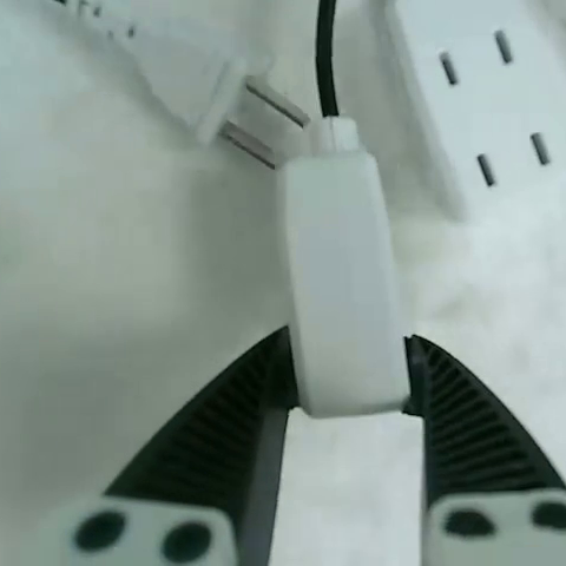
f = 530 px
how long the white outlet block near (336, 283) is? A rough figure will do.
0.06 metres or so.

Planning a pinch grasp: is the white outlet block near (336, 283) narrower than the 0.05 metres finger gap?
yes

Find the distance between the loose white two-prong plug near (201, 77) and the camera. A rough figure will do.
Approximately 0.14 metres.

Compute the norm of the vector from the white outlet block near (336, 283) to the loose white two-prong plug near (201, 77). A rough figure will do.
0.07 metres or so.

